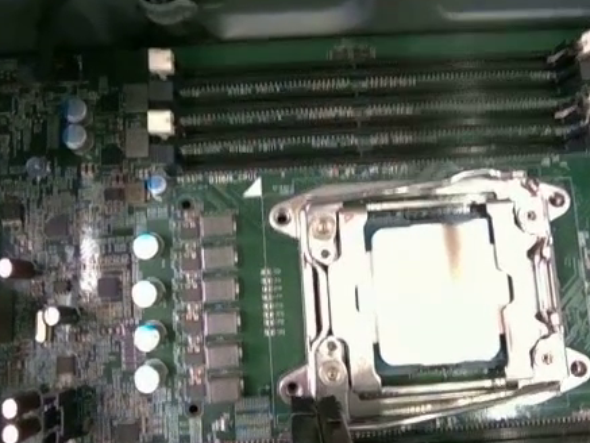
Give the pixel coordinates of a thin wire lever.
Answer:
(425,187)

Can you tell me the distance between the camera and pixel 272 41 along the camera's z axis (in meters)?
0.187

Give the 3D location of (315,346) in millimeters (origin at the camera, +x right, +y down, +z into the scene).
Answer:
(6, 40, 171)

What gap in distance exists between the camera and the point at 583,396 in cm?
17.6

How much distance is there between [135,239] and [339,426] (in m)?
0.090

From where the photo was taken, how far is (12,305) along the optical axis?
17.4 cm

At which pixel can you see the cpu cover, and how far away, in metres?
[327,278], 0.174 metres

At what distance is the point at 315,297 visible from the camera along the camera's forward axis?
174 mm

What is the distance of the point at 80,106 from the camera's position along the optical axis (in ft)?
0.570

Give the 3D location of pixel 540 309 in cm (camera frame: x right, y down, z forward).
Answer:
(8.0, 2.9, 17.4)

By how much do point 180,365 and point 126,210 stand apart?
0.054 m

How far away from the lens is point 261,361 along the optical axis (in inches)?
6.87

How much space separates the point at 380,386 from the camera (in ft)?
0.555

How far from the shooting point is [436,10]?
0.177 metres

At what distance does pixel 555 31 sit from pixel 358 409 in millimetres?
149

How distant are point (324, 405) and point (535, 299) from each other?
7.9cm
